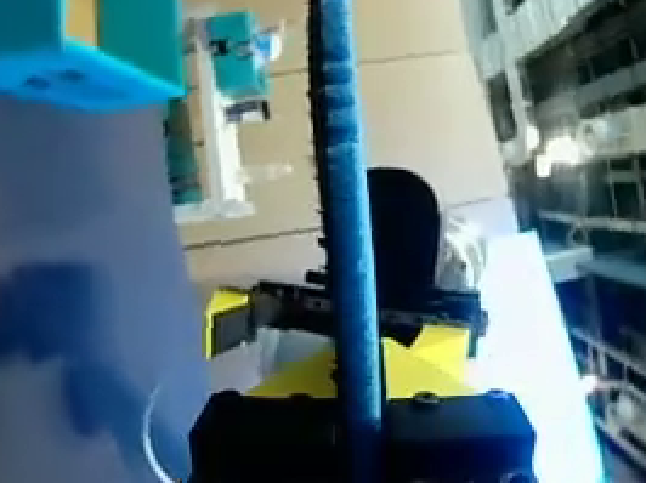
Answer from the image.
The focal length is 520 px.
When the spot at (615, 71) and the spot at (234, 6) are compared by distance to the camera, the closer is the spot at (234, 6).
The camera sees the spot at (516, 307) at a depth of 175 cm.
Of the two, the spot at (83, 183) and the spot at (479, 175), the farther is the spot at (479, 175).
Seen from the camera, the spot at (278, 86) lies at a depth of 242 cm.
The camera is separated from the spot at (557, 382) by 163 cm.
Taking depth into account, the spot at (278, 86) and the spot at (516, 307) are 151 cm apart.
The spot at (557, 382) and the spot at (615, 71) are 430 cm apart.
